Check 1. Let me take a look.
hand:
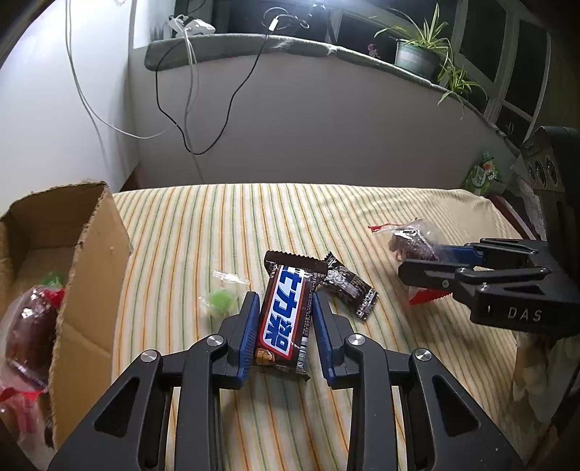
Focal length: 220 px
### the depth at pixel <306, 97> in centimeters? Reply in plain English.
It's roughly 44.7cm from the lens.

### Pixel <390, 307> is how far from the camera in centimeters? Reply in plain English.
About 15.3cm from the camera.

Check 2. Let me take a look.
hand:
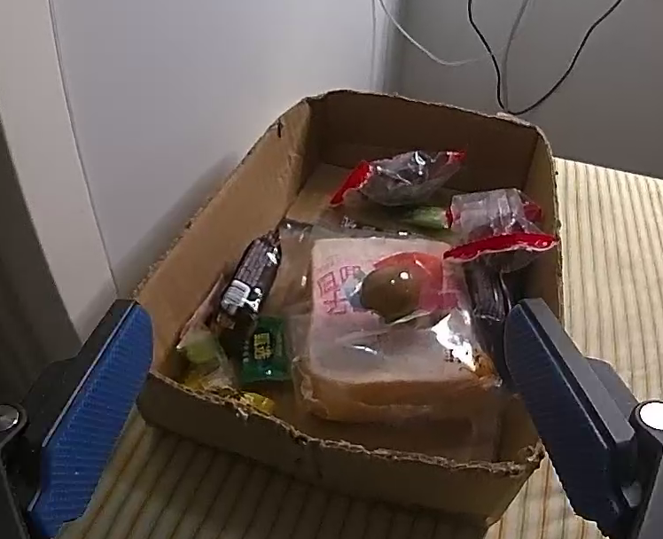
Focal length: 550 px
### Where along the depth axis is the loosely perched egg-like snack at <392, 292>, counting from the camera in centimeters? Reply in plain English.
That's 23.0cm.

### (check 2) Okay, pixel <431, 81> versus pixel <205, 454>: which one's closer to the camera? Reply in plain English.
Pretty sure it's pixel <205, 454>.

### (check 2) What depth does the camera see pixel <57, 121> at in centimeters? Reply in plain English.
19.3cm, roughly.

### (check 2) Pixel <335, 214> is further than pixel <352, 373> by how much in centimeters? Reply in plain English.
About 12.9cm.

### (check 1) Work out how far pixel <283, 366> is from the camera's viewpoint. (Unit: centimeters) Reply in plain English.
Roughly 9.7cm.

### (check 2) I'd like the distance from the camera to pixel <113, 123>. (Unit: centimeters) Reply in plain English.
Close to 23.5cm.

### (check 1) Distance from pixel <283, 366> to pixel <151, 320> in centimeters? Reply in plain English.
~9.2cm

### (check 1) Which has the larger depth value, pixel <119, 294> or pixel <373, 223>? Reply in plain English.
The farther one is pixel <373, 223>.

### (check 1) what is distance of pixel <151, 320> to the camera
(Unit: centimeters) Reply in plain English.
Depth: 12.1cm.

